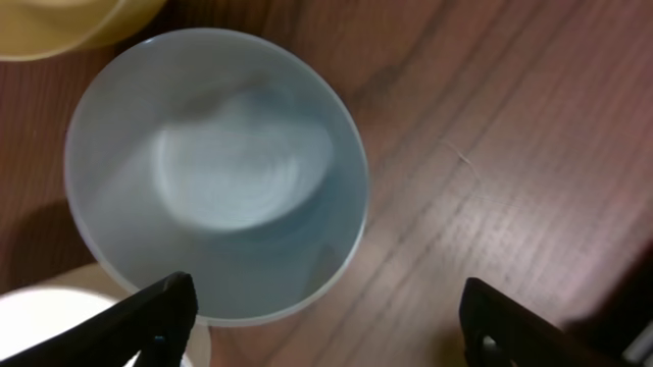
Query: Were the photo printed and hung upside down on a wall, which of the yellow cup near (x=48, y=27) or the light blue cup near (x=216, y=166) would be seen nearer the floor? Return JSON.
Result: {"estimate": "the yellow cup"}
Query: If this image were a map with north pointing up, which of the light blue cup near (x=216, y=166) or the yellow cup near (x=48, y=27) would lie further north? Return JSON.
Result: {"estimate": "the yellow cup"}
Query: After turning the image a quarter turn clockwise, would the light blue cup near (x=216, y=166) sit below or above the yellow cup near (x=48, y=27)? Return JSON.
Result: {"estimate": "below"}
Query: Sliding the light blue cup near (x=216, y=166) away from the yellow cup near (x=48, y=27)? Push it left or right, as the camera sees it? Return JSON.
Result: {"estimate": "right"}
